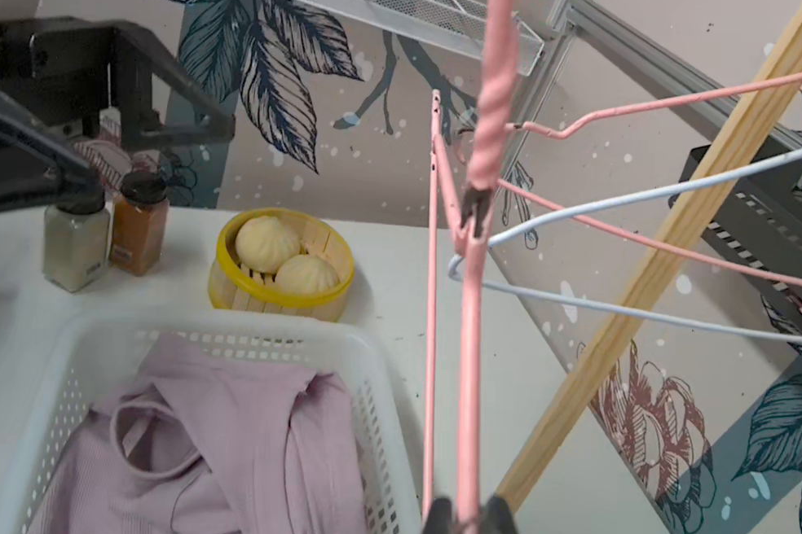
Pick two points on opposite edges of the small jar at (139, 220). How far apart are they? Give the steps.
Physical size: about 11.2 cm
Edges: (130, 272), (148, 172)
Size in pixels = sqrt((148 - 130)^2 + (272 - 172)^2) = 102 px
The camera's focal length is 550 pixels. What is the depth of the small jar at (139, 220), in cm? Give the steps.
Depth = focal length * physical size / size in pixels = 550 * 11.2 / 102 = 60.4 cm
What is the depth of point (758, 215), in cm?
48.3
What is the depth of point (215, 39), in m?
0.723
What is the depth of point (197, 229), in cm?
73.5
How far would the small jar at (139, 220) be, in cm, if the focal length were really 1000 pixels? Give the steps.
Depth = focal length * physical size / size in pixels = 1000 * 11.2 / 102 = 109.8 cm
